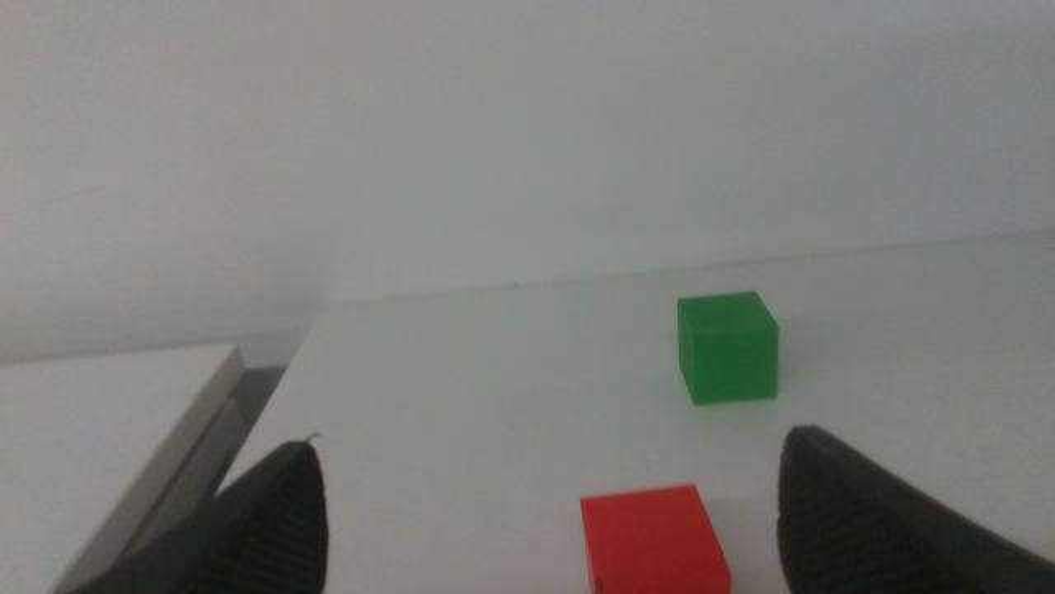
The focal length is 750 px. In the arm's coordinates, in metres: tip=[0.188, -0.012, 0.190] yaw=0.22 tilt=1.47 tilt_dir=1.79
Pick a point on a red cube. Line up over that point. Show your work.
Red cube: at (655, 540)
Going straight down, the gripper lands: below the picture
Error right in the picture ~ 0.037 m
Error up in the picture ~ 0.134 m
Picture right, in the arm's axes = (cos(yaw), sin(yaw)) = (cos(0.22), sin(0.22)) = (0.976, 0.218)
Picture up, in the arm's axes = (-sin(yaw), cos(yaw)) = (-0.218, 0.976)
Move = error right * picture right + error up * picture up = 0.037 * (0.976, 0.218) + 0.134 * (-0.218, 0.976) = (0.007, 0.139) m
New position = tip + move = (0.188, -0.012) + (0.007, 0.139) = (0.195, 0.127) m
Length of the move = sqrt(0.007**2 + 0.139**2) = 0.139 m
Lined up before the move (within 0.02 m)? 0.139 >= 0.02, so no
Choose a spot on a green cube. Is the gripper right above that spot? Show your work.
Green cube: at (727, 345)
Going straight down, the gripper lands: below the picture
Error right in the picture ~ 0.107 m
Error up in the picture ~ 0.297 m
Picture right, in the arm's axes = (cos(yaw), sin(yaw)) = (cos(0.22), sin(0.22)) = (0.976, 0.218)
Picture up, in the arm's axes = (-sin(yaw), cos(yaw)) = (-0.218, 0.976)
Move = error right * picture right + error up * picture up = 0.107 * (0.976, 0.218) + 0.297 * (-0.218, 0.976) = (0.040, 0.313) m
New position = tip + move = (0.188, -0.012) + (0.040, 0.313) = (0.228, 0.301) m
Length of the move = sqrt(0.040**2 + 0.313**2) = 0.316 m
Lined up (within 0.02 m)? 0.316 >= 0.02, so no
